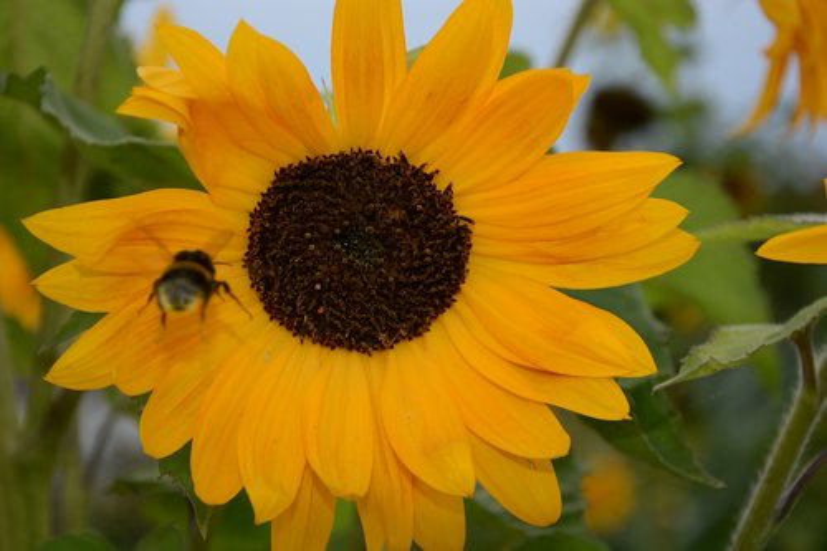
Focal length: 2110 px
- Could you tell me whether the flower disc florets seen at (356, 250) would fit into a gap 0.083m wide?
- yes
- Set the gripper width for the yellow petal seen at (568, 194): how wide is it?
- 0.019m
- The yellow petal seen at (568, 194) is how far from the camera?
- 0.480m
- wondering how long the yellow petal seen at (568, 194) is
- 0.050m
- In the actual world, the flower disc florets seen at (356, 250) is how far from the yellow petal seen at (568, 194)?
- 0.069m
